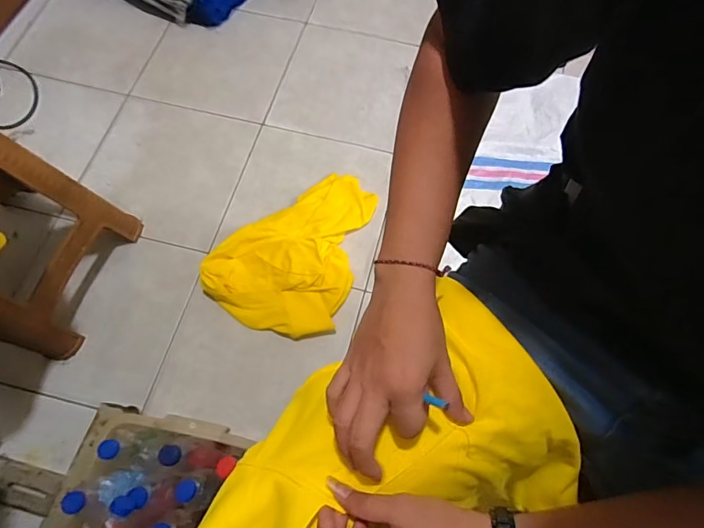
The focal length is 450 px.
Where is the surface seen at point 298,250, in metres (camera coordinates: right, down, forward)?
(-0.121, -0.032, 1.045)

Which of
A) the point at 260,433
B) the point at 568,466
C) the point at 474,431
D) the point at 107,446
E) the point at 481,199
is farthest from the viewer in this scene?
the point at 481,199

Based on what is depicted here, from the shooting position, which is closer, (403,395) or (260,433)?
(403,395)

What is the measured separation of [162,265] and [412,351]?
0.883 metres

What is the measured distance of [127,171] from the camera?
1.175 metres

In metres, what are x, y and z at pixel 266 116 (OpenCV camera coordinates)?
(-0.225, -0.393, 1.212)

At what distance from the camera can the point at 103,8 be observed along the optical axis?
1.348 metres

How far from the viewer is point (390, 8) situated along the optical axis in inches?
52.72

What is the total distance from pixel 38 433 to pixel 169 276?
1.312 ft

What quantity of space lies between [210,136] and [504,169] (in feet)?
2.553

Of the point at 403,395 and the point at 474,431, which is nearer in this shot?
the point at 403,395

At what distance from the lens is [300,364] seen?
1005mm

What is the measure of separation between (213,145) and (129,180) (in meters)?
0.220

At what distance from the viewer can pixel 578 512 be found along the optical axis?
344 millimetres

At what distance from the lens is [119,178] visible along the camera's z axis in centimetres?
116.5

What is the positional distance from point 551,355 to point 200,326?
2.695 ft

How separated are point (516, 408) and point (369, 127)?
95.6 centimetres

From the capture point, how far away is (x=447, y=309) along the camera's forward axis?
0.433 meters

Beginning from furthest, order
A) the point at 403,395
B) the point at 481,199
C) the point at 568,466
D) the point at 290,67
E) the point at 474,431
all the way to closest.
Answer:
the point at 290,67
the point at 481,199
the point at 568,466
the point at 474,431
the point at 403,395

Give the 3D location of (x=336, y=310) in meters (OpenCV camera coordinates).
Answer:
(-0.031, 0.105, 1.017)

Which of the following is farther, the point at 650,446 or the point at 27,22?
the point at 27,22

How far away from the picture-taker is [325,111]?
3.988ft

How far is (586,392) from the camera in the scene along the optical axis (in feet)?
1.308
